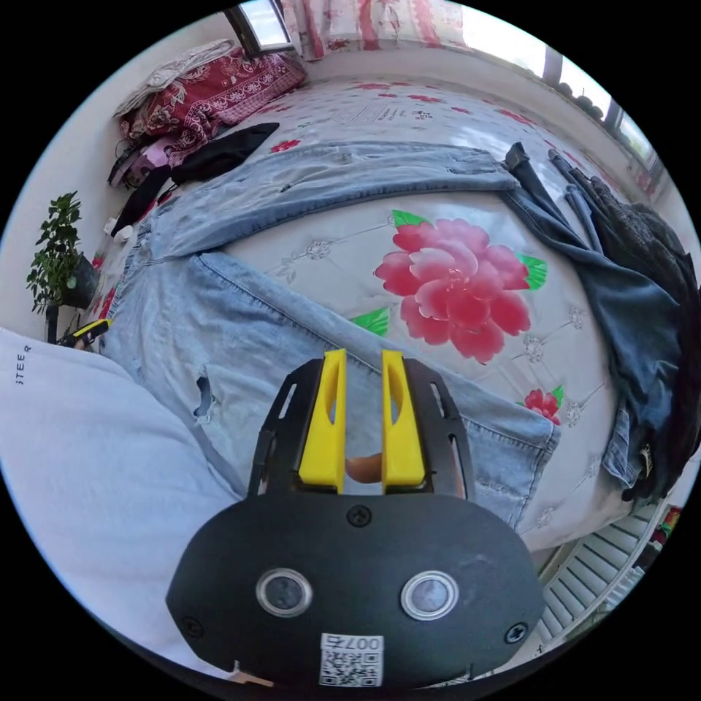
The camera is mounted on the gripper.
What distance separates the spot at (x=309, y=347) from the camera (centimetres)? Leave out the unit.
20.5
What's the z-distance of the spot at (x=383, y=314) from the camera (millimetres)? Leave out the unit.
208
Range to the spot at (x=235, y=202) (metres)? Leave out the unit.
0.286
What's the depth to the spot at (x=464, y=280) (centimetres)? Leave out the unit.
20.3
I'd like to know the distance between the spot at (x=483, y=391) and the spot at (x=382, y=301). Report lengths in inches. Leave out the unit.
5.4
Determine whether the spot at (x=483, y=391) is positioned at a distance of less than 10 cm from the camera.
no
